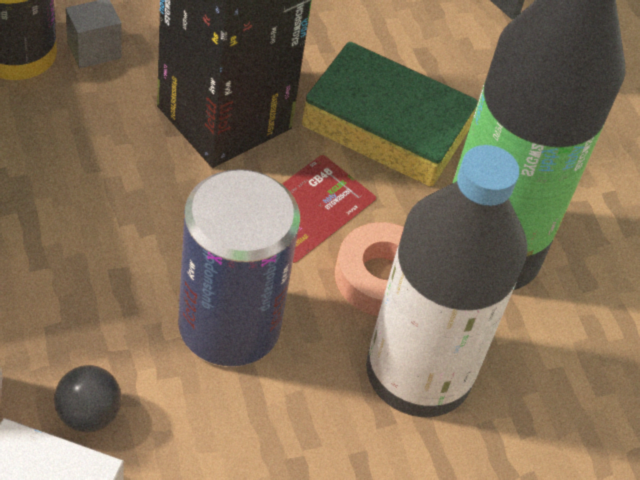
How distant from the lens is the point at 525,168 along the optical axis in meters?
0.772

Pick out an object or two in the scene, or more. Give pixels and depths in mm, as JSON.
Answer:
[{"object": "ball", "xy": [87, 398], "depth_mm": 745}, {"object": "block", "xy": [94, 33], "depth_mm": 929}]

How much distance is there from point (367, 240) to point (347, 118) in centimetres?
10.0

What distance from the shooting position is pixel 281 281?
756 mm

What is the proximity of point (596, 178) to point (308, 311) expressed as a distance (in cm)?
25.1

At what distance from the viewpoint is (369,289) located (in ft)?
2.750

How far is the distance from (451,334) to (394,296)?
4.0 centimetres

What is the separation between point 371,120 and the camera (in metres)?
0.911

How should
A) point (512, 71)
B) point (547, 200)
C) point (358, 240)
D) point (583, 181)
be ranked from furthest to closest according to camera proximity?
1. point (583, 181)
2. point (358, 240)
3. point (547, 200)
4. point (512, 71)

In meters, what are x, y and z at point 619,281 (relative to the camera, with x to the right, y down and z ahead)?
(0.207, 0.029, 0.891)

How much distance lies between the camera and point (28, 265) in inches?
33.09

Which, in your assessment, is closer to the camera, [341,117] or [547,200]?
[547,200]

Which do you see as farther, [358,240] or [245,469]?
[358,240]

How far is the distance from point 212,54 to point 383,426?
26.0cm

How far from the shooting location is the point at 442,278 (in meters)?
0.696

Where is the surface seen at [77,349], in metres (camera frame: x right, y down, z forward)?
(-0.152, 0.069, 0.807)

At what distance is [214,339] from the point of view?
0.785 m

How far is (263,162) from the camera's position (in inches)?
36.11
